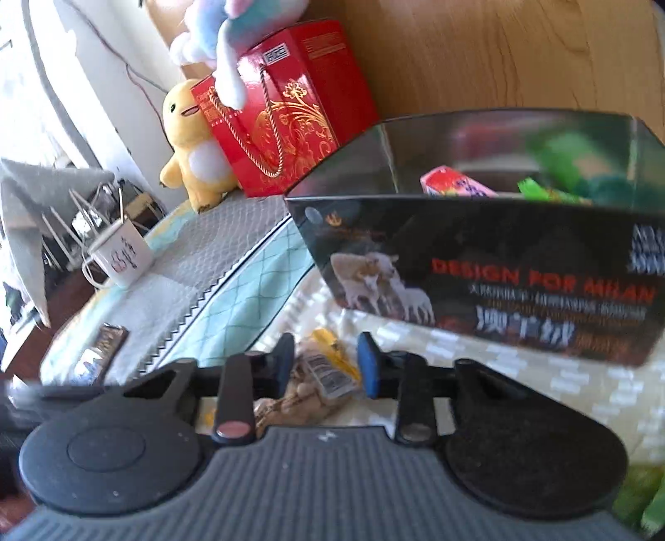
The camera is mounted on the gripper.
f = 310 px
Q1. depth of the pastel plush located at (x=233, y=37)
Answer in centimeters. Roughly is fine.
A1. 23 centimeters

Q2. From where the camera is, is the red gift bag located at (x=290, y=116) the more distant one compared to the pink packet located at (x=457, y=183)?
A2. Yep

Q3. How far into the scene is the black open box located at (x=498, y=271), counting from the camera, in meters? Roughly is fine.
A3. 0.11 meters

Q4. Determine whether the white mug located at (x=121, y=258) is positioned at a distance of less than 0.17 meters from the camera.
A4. Nope

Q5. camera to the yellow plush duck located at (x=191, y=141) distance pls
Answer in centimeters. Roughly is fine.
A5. 42 centimeters

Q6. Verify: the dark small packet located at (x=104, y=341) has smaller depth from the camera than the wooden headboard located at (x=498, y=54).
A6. Nope

